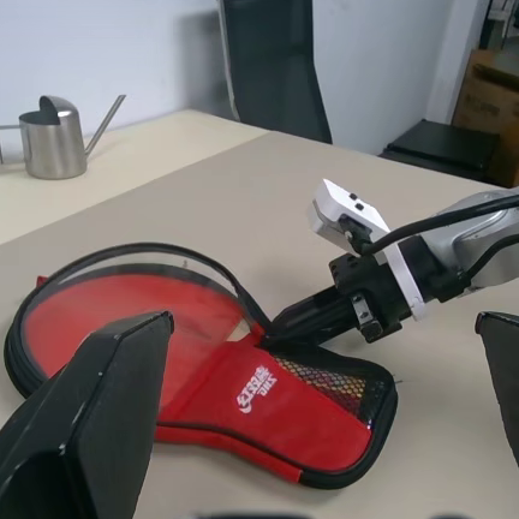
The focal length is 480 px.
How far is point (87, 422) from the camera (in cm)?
6.2
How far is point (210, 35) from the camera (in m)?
0.888
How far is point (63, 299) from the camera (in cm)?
36.5
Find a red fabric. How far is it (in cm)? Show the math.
Pixel: (294, 422)
Endpoints: (196, 377), (369, 431)
Size in the image = √((369 − 196)² + (431 − 377)²) = 181 px
Real size ≈ 11.3 cm
Depth = focal length × real size ÷ size in the image = 480 × 11.3 ÷ 181 = 30.0 cm
